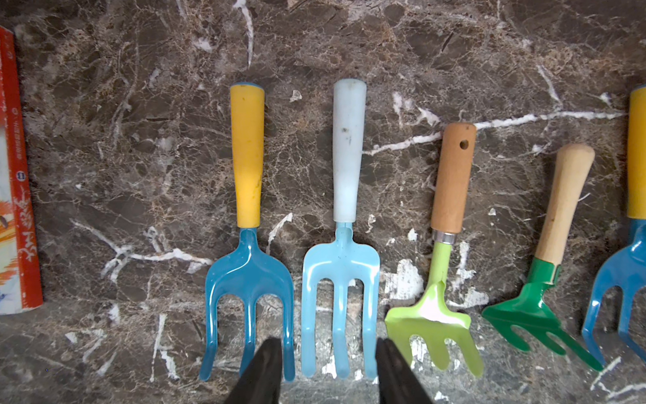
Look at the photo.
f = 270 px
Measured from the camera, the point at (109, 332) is 0.229 metres away.
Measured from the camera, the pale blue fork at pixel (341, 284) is 0.223 metres away.
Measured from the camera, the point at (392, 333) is 0.222 metres away.
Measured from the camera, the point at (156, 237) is 0.226 metres away.
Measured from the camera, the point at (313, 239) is 0.228 metres away.
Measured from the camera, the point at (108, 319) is 0.229 metres away.
